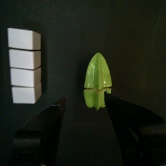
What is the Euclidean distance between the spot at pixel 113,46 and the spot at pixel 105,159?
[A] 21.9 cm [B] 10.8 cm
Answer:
A
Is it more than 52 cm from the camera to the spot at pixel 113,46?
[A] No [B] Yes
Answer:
A
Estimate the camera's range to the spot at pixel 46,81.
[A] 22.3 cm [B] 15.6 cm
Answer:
A
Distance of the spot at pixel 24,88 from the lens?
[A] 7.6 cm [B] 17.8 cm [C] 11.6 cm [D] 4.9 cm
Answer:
B
